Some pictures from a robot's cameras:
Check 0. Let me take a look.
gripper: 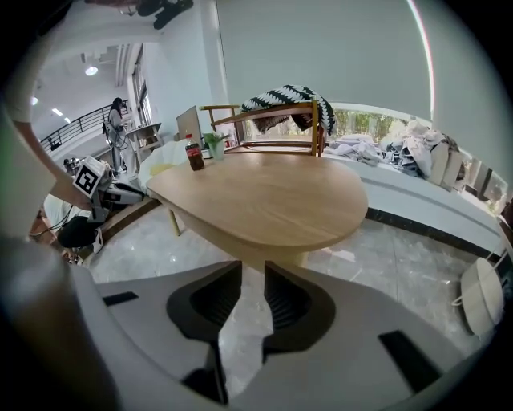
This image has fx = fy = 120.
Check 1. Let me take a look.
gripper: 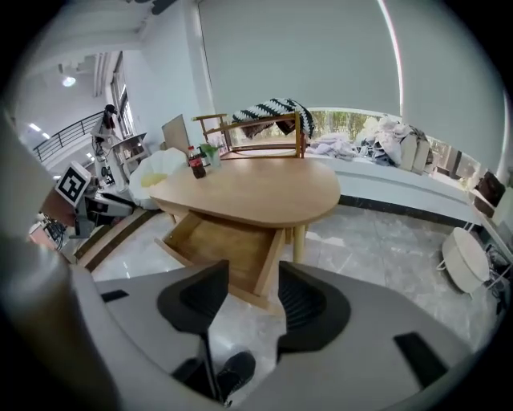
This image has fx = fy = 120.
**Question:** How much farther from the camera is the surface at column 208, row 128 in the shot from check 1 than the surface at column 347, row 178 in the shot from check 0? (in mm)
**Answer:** 877 mm

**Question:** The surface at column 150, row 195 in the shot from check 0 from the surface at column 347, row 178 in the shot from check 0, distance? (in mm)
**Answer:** about 1688 mm

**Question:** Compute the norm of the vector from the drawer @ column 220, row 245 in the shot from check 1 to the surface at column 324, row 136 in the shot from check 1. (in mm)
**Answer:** about 1191 mm

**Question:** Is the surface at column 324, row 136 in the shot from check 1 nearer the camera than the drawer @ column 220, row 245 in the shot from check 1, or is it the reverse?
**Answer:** the drawer @ column 220, row 245 in the shot from check 1

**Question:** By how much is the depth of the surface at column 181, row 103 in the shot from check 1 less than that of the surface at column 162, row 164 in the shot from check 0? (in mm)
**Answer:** 332 mm

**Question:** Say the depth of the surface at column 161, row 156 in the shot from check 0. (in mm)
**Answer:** about 1410 mm

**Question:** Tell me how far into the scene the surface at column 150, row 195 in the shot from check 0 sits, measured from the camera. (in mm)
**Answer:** about 1151 mm

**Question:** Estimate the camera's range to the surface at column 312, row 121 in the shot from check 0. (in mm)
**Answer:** about 437 mm

